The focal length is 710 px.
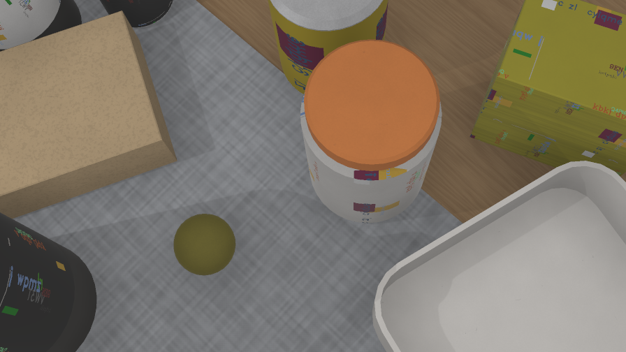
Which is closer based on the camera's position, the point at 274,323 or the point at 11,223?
the point at 11,223

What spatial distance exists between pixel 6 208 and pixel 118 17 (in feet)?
0.49

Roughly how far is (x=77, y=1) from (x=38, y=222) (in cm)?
17.4

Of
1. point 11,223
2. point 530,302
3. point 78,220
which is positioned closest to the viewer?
point 11,223

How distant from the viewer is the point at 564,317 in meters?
0.45

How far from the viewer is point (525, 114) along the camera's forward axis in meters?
0.43

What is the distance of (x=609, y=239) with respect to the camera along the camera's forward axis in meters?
0.46

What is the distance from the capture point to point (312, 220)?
1.578 feet

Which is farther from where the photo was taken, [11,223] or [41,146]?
[41,146]

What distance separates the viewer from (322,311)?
18.20 inches

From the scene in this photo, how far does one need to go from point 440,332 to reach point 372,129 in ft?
0.52

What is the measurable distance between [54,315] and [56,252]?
40mm

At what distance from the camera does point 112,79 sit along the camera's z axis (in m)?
0.47

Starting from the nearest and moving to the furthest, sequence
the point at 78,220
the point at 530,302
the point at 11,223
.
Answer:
the point at 11,223 → the point at 530,302 → the point at 78,220

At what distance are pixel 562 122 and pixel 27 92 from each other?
0.34m

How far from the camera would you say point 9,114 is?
468mm

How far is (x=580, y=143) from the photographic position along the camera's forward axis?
17.25 inches

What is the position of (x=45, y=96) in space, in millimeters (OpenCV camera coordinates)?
(-178, -53, 470)

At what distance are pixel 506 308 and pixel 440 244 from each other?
0.230 feet

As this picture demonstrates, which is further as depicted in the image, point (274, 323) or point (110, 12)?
point (110, 12)

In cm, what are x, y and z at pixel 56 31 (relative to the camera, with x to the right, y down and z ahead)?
(-18.1, -10.3, 50.2)

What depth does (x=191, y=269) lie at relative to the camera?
0.45m

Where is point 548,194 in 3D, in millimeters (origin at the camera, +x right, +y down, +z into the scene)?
(157, 12, 475)
